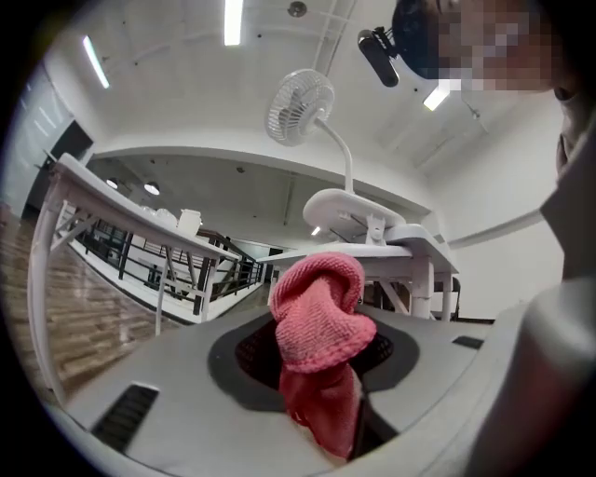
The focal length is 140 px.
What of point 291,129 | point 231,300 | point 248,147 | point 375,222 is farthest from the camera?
point 231,300

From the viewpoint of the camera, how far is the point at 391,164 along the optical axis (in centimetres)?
228.5

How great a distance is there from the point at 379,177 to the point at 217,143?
8.260ft

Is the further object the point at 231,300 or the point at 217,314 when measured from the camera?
the point at 231,300

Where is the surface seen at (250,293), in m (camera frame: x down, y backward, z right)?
(1.589, -3.248, -1.539)

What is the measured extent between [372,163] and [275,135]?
2.45m

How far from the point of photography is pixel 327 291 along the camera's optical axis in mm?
74

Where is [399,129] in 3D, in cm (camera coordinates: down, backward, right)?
(-187.1, -193.7, 160.7)

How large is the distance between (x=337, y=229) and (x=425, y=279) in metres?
0.16

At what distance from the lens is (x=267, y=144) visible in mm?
1751

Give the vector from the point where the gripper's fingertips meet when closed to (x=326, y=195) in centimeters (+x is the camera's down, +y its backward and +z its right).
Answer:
(-8.7, -1.6, 0.7)

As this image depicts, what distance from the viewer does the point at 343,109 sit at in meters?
1.95

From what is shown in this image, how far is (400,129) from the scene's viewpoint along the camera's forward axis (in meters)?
1.90

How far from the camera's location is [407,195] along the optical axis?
2.12 meters

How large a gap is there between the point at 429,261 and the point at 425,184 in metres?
3.36

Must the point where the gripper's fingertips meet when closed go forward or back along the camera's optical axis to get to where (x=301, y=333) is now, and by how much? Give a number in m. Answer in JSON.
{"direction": "back", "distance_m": 0.041}

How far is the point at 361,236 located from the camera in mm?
175

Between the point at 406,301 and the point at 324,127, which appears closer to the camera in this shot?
the point at 324,127

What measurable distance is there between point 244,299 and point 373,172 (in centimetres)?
345.1

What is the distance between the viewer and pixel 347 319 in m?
0.07

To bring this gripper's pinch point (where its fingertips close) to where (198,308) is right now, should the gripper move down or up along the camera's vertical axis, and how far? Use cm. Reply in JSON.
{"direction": "down", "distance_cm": 70.3}

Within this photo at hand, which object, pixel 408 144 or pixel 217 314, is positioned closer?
pixel 217 314

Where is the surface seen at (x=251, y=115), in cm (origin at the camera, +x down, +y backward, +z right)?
(-197.7, -187.2, -99.2)

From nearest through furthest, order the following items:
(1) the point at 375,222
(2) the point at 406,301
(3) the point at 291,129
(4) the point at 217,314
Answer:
(1) the point at 375,222
(3) the point at 291,129
(4) the point at 217,314
(2) the point at 406,301

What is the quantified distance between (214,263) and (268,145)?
1.75 metres

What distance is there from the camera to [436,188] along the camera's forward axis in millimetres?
2259

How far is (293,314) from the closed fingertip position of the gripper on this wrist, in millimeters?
41
